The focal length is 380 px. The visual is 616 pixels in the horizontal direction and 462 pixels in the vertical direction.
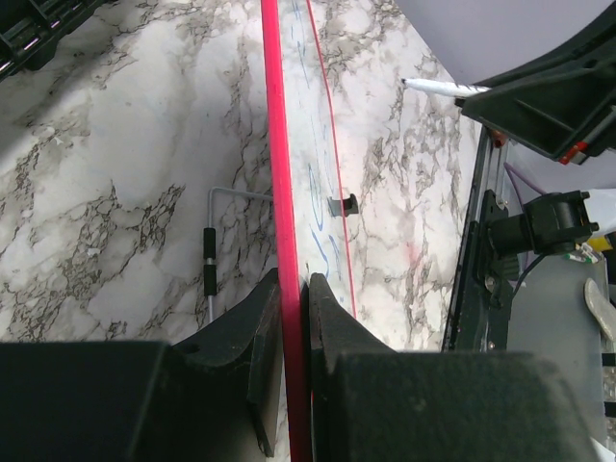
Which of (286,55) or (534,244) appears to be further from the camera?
(534,244)

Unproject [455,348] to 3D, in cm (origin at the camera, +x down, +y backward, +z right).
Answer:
(15.4, -51.0, 19.7)

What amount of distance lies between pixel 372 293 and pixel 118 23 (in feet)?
1.20

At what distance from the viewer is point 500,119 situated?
0.916 ft

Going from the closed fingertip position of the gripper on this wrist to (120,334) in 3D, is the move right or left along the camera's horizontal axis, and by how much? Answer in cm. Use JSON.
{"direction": "left", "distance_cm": 13.0}

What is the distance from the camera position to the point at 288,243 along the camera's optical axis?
12.3 centimetres

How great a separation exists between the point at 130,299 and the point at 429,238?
40.5 cm

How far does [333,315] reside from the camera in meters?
0.10

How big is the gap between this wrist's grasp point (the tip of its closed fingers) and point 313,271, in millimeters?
9

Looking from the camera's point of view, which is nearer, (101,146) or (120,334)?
(120,334)

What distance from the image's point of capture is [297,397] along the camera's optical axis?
10.4cm

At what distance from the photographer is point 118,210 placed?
0.29m

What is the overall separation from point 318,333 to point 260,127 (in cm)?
34.5

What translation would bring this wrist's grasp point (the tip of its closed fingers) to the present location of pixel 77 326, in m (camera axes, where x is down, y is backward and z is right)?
(0.043, -0.105, -0.152)

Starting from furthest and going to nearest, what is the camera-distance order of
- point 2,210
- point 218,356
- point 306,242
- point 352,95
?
point 352,95
point 2,210
point 306,242
point 218,356

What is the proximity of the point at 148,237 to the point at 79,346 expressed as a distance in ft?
0.93

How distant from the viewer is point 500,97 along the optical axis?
269 mm

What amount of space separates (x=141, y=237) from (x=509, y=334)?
0.58 m

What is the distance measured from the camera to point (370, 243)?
0.46m

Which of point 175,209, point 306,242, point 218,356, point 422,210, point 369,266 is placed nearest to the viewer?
point 218,356

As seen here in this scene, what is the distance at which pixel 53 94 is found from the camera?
281 millimetres

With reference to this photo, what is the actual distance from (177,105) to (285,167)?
260mm

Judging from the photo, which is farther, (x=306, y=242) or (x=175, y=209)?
(x=175, y=209)

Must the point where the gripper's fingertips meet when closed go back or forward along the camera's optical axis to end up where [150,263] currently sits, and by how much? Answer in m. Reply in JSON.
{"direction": "forward", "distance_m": 0.145}

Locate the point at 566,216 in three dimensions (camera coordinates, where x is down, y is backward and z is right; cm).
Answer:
(-2.8, -53.0, 36.4)

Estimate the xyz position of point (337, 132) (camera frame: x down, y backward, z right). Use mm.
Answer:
(-130, -475, 34)

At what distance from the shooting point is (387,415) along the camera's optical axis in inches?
1.21
